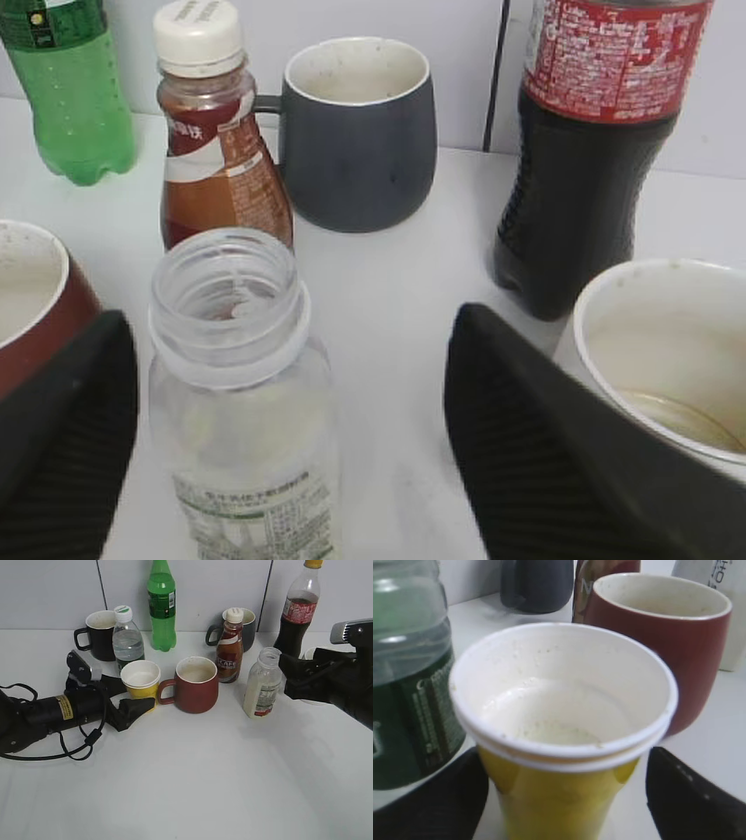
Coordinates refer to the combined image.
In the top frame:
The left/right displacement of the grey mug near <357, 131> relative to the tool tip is 3.5 cm right.
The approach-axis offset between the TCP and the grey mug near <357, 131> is 22.0 cm.
